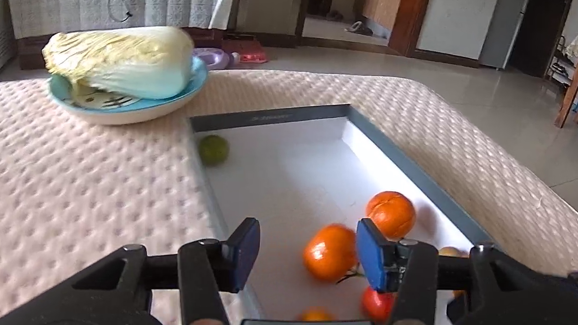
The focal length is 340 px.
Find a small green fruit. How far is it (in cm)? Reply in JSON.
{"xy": [213, 149], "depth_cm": 29.8}
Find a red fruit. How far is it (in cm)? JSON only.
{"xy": [376, 305], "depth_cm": 18.6}
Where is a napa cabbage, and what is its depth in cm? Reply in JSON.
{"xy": [119, 61], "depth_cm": 32.8}
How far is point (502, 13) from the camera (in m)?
2.731
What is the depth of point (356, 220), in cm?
27.8
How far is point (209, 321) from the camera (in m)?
0.062
